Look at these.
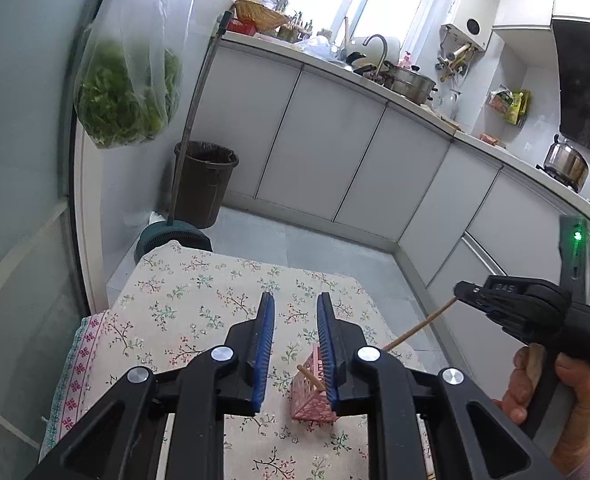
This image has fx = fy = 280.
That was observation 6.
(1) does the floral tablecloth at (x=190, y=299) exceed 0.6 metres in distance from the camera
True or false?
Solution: False.
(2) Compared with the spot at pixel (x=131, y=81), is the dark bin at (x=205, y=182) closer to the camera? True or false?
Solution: False.
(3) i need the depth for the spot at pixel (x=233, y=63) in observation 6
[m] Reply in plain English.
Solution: About 0.948 metres from the camera.
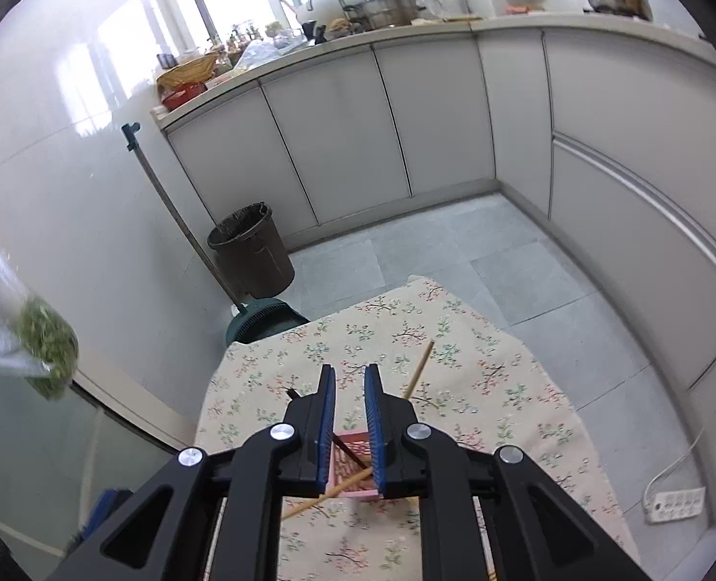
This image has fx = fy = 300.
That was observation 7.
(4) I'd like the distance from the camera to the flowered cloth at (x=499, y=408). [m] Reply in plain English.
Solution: Somewhere near 0.362 metres.
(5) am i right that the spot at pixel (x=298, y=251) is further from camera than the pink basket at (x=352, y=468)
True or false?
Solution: True.
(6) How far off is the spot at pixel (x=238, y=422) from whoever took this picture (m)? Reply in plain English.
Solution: Roughly 0.449 metres.
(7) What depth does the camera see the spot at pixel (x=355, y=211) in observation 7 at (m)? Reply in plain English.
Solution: Approximately 1.212 metres.
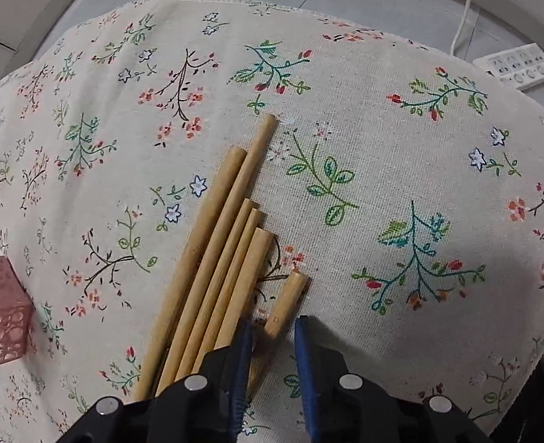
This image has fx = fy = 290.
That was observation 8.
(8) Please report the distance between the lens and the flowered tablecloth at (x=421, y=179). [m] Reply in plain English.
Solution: 0.110 metres, roughly.
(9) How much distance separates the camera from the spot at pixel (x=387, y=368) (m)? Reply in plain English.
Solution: Approximately 0.105 metres.
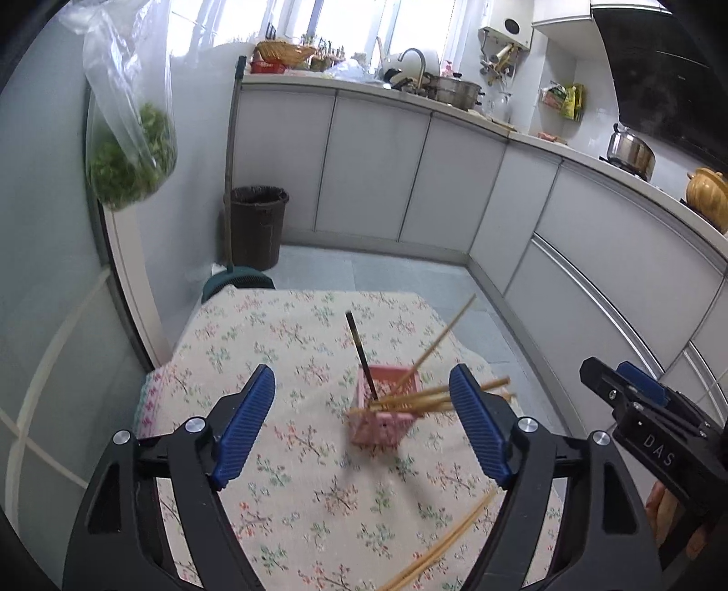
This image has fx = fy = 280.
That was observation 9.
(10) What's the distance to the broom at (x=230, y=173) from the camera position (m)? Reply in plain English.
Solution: Its depth is about 0.671 metres.
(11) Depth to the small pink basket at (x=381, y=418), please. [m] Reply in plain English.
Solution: 0.297 metres or so.
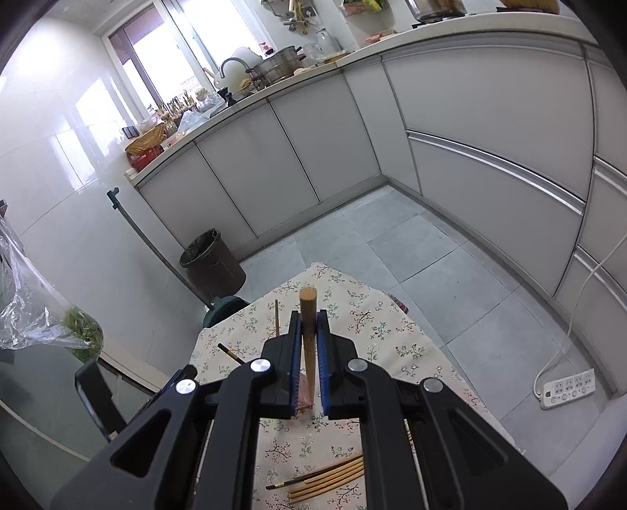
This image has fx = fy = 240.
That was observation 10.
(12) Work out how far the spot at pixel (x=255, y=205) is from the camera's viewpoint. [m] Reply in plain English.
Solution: Estimated at 1.251 metres.
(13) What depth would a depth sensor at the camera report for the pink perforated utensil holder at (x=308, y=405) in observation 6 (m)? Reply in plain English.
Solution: 0.310 metres or so.
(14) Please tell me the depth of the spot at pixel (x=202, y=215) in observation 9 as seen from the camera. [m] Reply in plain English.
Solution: 0.824 metres.
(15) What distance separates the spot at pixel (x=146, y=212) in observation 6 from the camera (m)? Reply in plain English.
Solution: It's 0.940 metres away.
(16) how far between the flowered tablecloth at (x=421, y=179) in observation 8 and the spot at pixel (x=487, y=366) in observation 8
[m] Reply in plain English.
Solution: About 0.089 metres apart.
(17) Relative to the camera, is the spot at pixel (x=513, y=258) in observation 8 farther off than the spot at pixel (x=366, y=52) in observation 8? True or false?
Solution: False.
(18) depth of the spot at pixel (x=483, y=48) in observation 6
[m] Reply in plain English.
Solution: 1.180 metres or so.
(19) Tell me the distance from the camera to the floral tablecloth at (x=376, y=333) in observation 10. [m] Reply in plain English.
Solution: I'd estimate 0.463 metres.
